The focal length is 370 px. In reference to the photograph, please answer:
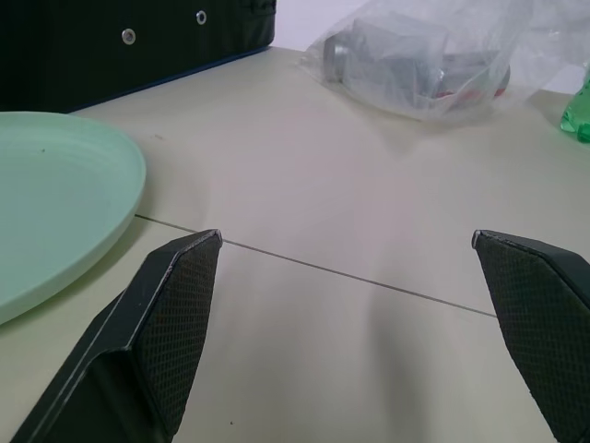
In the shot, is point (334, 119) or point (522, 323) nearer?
point (522, 323)

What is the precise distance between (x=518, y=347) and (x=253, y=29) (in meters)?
0.528

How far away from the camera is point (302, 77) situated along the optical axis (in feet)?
1.578

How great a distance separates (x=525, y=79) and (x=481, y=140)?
123mm

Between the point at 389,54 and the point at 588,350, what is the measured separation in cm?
35.4

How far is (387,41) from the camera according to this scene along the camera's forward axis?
369 millimetres

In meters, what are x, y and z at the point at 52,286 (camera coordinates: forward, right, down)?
(0.148, -0.098, 0.027)

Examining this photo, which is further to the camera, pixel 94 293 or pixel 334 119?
pixel 334 119

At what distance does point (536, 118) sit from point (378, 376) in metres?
0.411

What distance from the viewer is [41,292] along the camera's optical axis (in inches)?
5.69

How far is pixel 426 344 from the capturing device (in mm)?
159

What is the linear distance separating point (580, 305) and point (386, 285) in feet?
0.416

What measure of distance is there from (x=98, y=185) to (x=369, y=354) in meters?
0.186

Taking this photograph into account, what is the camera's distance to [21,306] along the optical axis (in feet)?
0.462

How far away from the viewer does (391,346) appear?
0.517 feet

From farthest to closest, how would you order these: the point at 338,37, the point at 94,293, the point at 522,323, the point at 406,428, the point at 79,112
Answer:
the point at 338,37, the point at 79,112, the point at 94,293, the point at 406,428, the point at 522,323

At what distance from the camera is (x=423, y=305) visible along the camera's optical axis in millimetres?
178

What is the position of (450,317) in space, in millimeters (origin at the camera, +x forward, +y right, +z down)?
(173, 77, 46)

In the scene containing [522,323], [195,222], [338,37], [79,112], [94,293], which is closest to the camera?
[522,323]

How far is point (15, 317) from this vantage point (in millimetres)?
150

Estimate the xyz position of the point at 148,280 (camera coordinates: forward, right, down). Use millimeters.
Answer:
(69, -27, 11)

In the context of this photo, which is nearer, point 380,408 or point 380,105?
point 380,408

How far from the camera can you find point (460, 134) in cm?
37.4
